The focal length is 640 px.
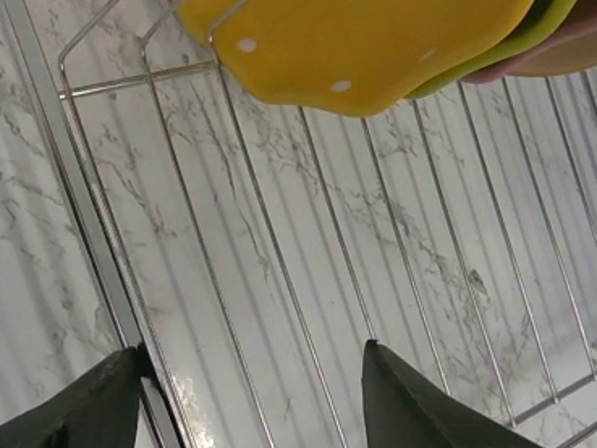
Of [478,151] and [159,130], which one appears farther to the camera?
[478,151]

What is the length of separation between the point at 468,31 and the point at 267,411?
16.9 centimetres

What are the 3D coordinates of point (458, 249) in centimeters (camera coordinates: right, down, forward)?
(8.1, 1.4, 33.0)

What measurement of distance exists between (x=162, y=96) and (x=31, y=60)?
0.174ft

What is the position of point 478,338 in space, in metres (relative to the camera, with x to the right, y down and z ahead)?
(0.092, 0.059, 0.328)

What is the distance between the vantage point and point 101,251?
0.805 ft

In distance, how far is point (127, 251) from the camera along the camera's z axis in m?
0.251

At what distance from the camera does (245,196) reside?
279 millimetres

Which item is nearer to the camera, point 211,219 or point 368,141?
point 211,219

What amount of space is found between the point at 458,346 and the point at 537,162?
4.63 inches

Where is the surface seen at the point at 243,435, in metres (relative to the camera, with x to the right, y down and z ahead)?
(-0.023, 0.090, 0.261)

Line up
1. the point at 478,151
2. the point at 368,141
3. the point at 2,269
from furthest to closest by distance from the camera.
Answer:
1. the point at 478,151
2. the point at 368,141
3. the point at 2,269

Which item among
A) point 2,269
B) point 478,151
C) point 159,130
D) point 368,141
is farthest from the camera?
point 478,151

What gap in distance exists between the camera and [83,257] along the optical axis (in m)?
0.242

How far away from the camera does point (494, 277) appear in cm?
33.9

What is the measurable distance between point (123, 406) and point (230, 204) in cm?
16.0

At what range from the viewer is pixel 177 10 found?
27.1cm

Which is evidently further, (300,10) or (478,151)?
(478,151)

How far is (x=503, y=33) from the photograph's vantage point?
0.175 m

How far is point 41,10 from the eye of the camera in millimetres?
250

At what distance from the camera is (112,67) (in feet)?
0.854

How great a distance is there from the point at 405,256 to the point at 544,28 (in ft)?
0.485

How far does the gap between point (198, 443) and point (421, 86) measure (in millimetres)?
161
